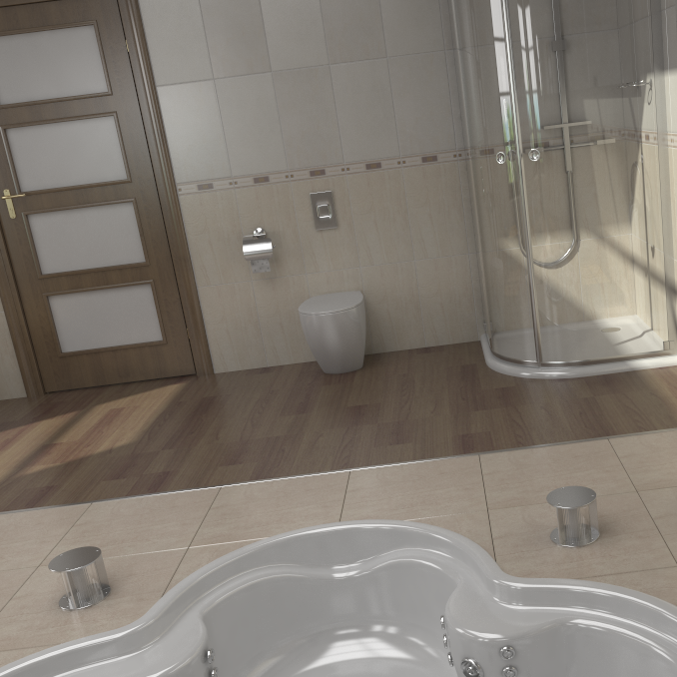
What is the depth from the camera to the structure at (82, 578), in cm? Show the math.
Opposite edges: (72, 549), (87, 607)
Real size across the view ≈ 18.2 cm
Size in the image = √((87 − 72)² + (607 − 549)²) = 60 px
Focal length ≈ 890 px
Distance = focal length × real size / size in the image = 890 × 18.2 / 60 = 270.0 cm
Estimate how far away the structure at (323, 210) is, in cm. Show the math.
Opposite edges: (320, 191), (326, 229)
Real size across the view ≈ 20.6 cm
Size in the image = √((326 − 320)² + (229 − 191)²) = 38 px
Distance = focal length × real size / size in the image = 890 × 20.6 / 38 = 482.5 cm
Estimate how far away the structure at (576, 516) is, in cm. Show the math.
Opposite edges: (573, 485), (573, 546)
Real size across the view ≈ 18.5 cm
Size in the image = 546 − 485 = 61 px
Distance = focal length × real size / size in the image = 890 × 18.5 / 61 = 269.9 cm
